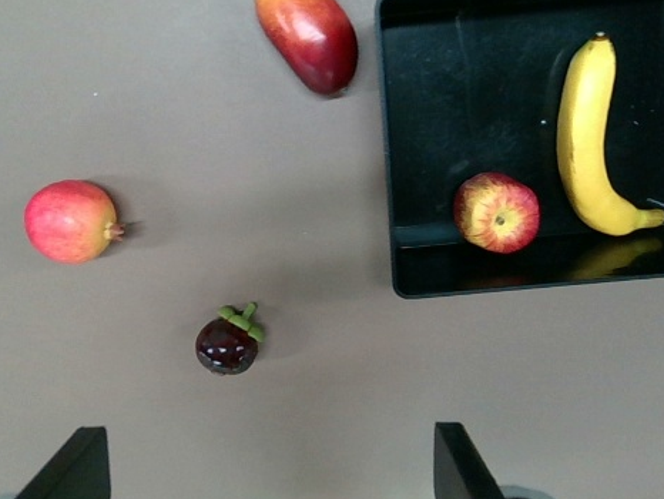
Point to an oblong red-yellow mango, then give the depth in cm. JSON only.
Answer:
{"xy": [307, 22], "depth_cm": 43.1}

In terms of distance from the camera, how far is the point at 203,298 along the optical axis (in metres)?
0.571

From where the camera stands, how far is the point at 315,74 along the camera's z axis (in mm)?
453

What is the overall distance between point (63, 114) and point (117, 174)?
0.243 feet

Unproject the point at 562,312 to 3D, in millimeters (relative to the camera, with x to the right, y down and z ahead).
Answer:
(238, 65, 583)

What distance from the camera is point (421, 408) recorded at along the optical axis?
617 mm

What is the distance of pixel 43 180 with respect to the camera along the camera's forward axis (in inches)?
20.78

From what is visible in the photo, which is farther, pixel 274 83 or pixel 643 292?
pixel 643 292

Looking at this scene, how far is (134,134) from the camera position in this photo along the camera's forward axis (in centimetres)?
51.5

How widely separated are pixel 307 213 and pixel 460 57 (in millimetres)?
202

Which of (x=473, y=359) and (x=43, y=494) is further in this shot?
(x=473, y=359)

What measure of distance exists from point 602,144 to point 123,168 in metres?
0.443

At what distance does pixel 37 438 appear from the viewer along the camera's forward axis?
0.628 meters

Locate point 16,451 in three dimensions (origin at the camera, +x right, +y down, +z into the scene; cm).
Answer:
(-36.8, 23.5, 63.3)

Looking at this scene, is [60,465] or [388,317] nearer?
[60,465]

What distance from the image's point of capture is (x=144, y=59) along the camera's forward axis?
492 mm

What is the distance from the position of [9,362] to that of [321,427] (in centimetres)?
35.2

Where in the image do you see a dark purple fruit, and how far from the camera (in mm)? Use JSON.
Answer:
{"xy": [228, 342], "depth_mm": 532}

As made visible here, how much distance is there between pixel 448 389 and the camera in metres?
0.610
